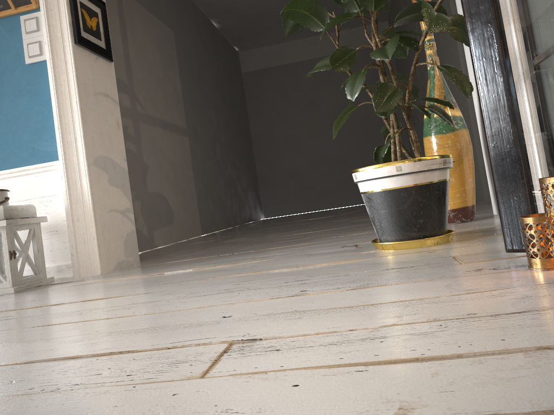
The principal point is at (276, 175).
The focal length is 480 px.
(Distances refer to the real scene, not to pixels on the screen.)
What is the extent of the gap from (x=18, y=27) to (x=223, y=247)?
1661mm

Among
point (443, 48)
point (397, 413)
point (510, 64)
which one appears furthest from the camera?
point (443, 48)

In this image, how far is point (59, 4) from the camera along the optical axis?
2.44 m

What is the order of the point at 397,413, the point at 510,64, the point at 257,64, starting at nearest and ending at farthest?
the point at 397,413, the point at 510,64, the point at 257,64

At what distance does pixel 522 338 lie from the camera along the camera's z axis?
23.6 inches

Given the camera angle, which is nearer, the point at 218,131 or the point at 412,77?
the point at 412,77

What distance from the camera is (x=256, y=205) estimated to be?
7.96 meters

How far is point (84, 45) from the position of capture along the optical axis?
98.8 inches

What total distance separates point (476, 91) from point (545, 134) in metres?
1.39

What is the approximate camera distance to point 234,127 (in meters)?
7.35

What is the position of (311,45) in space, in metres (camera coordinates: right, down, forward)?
(0.61, -2.26, 8.32)

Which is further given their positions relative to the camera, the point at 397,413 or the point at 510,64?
the point at 510,64

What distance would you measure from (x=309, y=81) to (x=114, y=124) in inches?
233

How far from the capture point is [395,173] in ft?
5.16

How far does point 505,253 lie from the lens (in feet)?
4.05

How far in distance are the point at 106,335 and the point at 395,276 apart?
2.14 ft

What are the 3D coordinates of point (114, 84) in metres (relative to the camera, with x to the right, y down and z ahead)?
(-0.95, -0.53, 2.81)

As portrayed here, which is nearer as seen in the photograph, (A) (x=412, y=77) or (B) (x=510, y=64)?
(B) (x=510, y=64)

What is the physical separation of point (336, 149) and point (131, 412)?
305 inches

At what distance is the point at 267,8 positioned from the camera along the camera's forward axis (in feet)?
22.4

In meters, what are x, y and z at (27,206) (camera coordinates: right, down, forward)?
(-1.19, 0.15, 2.29)

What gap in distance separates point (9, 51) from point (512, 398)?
9.06ft

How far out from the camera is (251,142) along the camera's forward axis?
8415 mm
